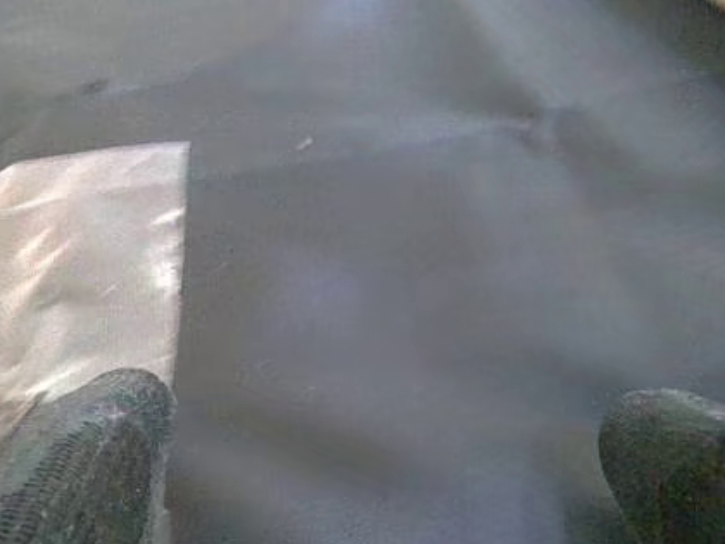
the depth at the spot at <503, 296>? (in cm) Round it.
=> 13
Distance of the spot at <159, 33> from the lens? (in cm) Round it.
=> 25
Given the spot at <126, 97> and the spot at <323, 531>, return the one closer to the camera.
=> spot at <323, 531>
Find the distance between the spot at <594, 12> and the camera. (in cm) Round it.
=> 19
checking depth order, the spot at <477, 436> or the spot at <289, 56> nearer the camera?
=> spot at <477, 436>
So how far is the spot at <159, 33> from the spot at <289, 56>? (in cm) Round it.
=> 6
